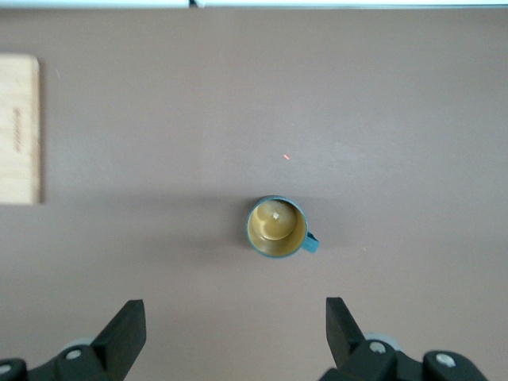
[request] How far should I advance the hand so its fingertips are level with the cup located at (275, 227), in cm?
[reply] About 32.1 cm.
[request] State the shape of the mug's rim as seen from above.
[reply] The rim is round.
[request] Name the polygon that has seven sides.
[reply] A heptagon
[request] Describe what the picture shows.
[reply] A blue mug with a yellowish interior sits on a plain greyish-beige surface, with part of a light wooden board at the left and black gripper parts at the bottom.
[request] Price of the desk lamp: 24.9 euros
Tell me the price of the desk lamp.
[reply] 24.9 euros
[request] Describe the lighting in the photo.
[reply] The lighting is soft and rather dim, with faint shadows on the surface.
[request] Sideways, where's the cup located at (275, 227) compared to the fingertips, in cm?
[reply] Should be 4.5 cm right.
